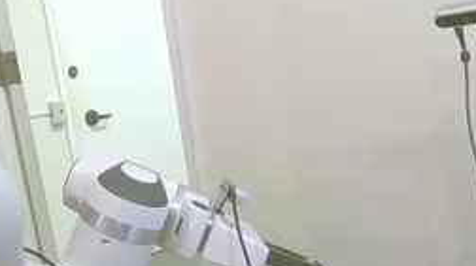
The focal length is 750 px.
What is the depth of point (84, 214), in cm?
85.1
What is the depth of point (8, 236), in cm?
69.6
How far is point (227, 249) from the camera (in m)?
0.88
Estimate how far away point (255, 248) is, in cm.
88.4
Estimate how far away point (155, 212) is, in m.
0.84
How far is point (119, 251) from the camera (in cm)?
83.8
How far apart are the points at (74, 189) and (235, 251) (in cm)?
20.9
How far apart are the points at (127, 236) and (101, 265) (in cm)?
4.5
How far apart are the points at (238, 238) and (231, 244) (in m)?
0.01
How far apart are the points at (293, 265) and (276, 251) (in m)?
0.03
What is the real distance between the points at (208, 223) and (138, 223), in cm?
9.5
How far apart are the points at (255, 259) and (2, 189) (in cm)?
32.1
